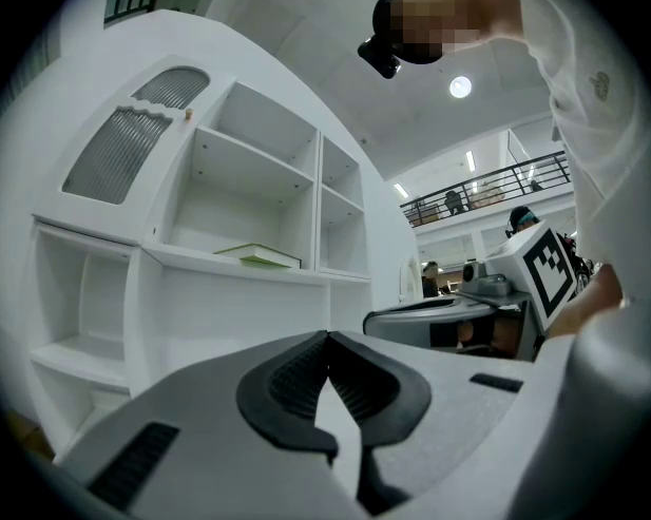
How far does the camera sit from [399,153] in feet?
10.72

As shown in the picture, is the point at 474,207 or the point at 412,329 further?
the point at 474,207

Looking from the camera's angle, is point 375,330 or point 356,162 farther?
point 356,162

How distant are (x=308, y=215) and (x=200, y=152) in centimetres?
36.8

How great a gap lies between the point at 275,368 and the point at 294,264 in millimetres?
357

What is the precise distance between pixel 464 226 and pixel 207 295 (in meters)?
3.68

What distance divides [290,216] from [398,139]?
4.32 m

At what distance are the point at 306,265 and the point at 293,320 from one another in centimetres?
30.2

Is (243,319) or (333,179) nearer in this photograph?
(243,319)

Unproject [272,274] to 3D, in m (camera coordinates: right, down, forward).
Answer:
(-0.149, 0.042, 0.437)

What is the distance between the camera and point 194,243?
41.4cm

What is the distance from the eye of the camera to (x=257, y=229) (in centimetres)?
56.5

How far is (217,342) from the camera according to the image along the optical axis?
0.42 meters

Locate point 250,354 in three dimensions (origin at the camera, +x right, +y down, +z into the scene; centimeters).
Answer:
(-4.0, 5.0, 7.3)

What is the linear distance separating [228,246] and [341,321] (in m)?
0.55

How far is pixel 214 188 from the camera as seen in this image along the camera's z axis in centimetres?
46.6

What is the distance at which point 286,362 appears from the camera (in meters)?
0.07

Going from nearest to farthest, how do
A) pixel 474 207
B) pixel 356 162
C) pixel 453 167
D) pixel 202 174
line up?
pixel 202 174, pixel 356 162, pixel 474 207, pixel 453 167

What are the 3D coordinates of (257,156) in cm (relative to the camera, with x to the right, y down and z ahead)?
(-18.8, -28.6, 37.5)

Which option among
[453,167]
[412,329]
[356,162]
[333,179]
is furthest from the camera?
[453,167]

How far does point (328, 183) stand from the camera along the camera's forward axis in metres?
0.85

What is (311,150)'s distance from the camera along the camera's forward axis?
1.796ft

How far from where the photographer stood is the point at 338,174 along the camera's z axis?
0.79 metres
